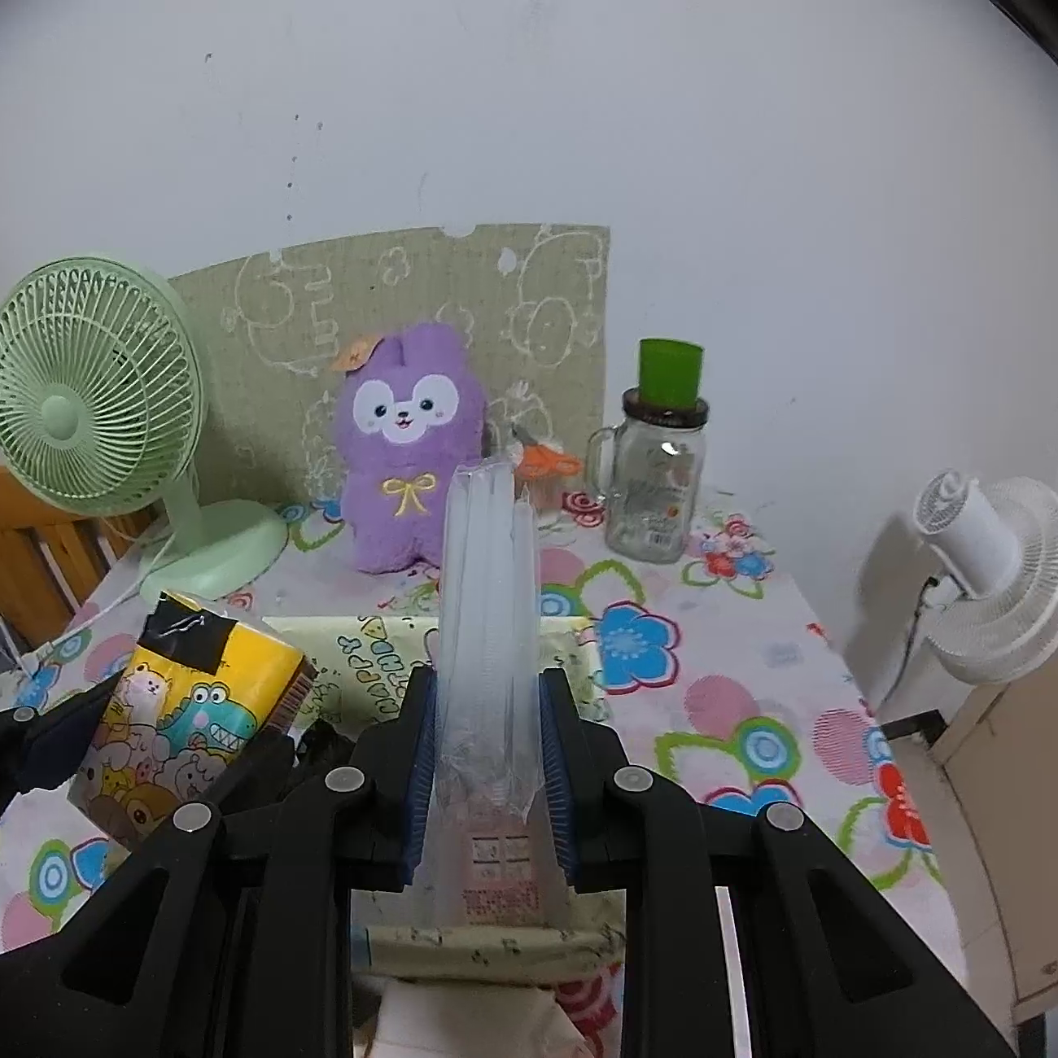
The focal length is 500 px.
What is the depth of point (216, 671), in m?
0.115
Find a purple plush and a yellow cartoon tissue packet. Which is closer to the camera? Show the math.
Purple plush: at (411, 413), depth ≈ 40.4 cm
Yellow cartoon tissue packet: at (203, 681), depth ≈ 11.2 cm
Compare the depths: 11.2 < 40.4
Closer: yellow cartoon tissue packet
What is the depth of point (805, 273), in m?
0.390
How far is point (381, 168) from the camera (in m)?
0.353
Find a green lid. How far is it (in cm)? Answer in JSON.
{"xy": [669, 365], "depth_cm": 34.2}
